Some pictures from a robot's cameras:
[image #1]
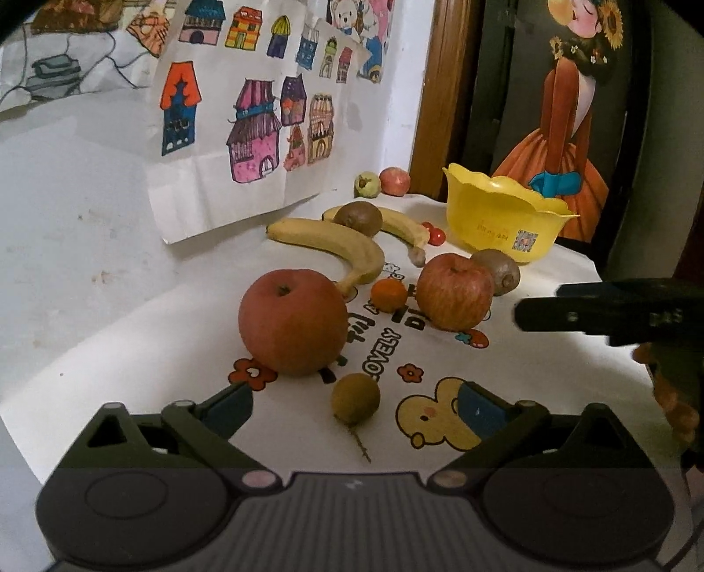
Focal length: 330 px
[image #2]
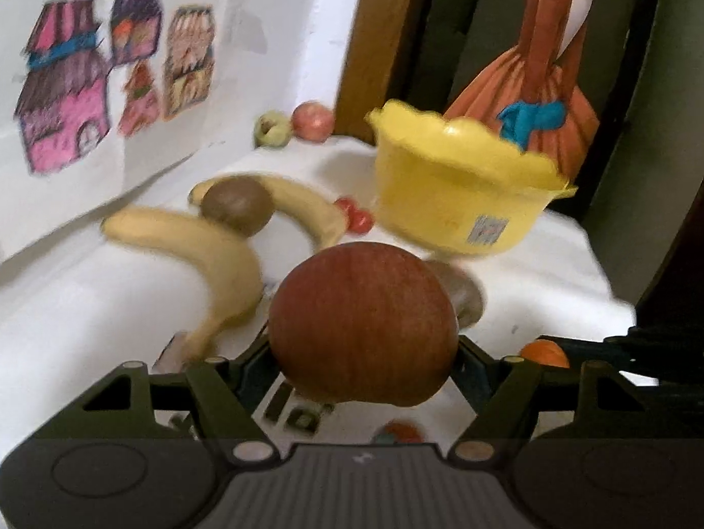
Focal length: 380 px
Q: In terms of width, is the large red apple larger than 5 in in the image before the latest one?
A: No
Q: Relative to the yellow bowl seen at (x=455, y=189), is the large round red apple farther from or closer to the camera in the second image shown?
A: Closer
